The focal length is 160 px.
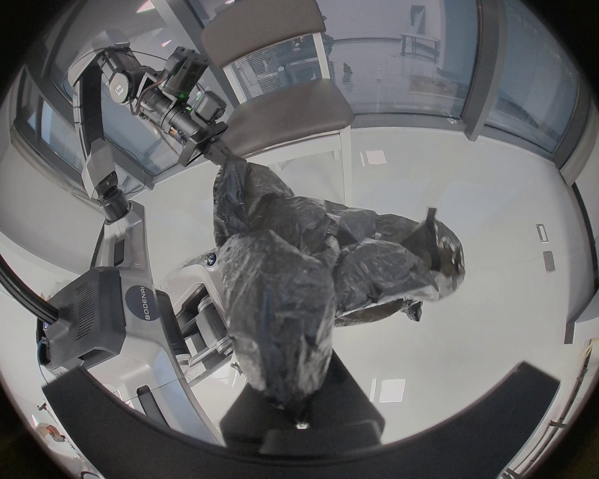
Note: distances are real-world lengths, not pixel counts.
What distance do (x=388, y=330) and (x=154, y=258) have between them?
148.1cm

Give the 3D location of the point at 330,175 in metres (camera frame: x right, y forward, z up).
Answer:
(0.163, 0.785, 0.325)

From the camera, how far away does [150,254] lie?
98.5cm

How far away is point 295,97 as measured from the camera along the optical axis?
36.4 cm

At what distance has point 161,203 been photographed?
1.193 metres

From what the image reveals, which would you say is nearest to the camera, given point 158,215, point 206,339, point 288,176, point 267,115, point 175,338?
point 175,338

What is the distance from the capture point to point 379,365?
0.436m

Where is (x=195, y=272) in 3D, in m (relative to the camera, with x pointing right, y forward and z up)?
(-0.346, 0.477, -0.109)

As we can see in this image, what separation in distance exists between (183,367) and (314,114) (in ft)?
2.064

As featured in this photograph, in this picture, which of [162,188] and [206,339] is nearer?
[206,339]

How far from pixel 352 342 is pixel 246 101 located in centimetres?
95.5

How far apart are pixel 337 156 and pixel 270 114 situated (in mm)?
555

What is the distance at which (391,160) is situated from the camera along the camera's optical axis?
724mm

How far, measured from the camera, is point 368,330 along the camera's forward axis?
496 mm

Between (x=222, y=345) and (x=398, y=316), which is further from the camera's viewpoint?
(x=398, y=316)

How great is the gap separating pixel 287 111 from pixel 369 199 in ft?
1.658

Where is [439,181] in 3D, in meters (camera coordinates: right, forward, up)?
(0.686, 0.609, 0.282)

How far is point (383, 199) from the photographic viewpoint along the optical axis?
66.1 cm

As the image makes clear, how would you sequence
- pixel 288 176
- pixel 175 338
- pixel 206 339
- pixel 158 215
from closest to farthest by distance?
pixel 175 338 < pixel 206 339 < pixel 288 176 < pixel 158 215

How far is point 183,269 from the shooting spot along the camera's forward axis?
50.0 cm

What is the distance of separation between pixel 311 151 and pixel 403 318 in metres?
0.612

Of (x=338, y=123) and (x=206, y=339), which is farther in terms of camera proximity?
(x=206, y=339)
